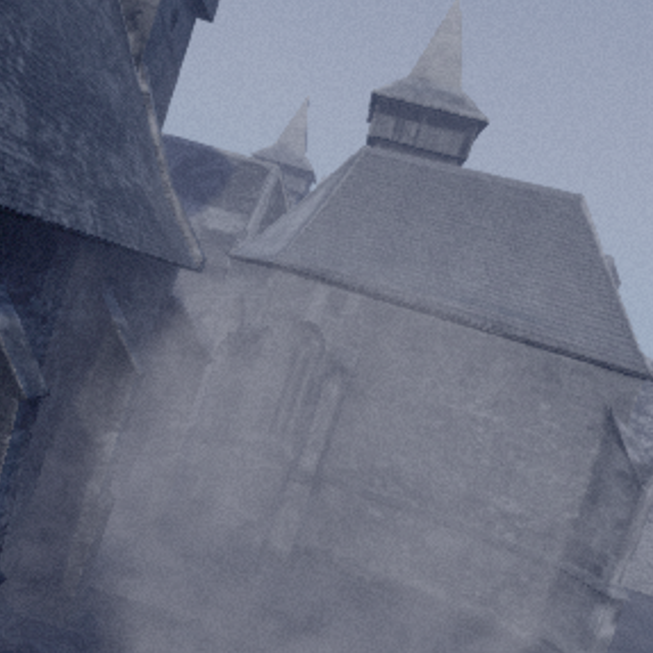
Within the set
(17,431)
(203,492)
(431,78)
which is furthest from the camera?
(431,78)

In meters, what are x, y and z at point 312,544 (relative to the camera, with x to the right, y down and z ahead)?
(-0.50, 6.08, 20.57)

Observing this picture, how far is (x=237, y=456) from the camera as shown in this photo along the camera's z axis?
69.2 ft

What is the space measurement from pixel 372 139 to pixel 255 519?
15839 millimetres

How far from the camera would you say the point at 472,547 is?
19712 millimetres

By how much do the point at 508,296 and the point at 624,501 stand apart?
578cm

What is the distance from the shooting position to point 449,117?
93.1 ft

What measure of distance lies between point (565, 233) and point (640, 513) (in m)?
7.93

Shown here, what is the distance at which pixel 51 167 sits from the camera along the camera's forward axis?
9747 mm

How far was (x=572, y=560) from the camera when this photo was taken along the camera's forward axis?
1921cm

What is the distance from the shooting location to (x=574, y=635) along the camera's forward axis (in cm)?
1857

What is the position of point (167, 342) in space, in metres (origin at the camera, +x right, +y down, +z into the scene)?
(-3.93, 0.38, 17.31)

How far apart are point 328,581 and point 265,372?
5956 mm

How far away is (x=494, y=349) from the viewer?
20.0 m

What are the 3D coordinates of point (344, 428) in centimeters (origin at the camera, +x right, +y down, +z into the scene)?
(38, 285, 2068)

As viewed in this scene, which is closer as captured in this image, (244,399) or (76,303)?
(76,303)

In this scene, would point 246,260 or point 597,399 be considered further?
point 246,260

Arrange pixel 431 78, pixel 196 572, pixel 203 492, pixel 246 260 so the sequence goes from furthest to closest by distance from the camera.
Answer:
pixel 431 78
pixel 246 260
pixel 203 492
pixel 196 572

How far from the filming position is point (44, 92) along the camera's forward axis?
10.6 meters

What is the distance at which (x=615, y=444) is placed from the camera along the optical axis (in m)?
19.0

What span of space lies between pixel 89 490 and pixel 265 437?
29.0ft

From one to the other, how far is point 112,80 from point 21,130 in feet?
20.4

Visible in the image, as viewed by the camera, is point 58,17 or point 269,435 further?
point 269,435
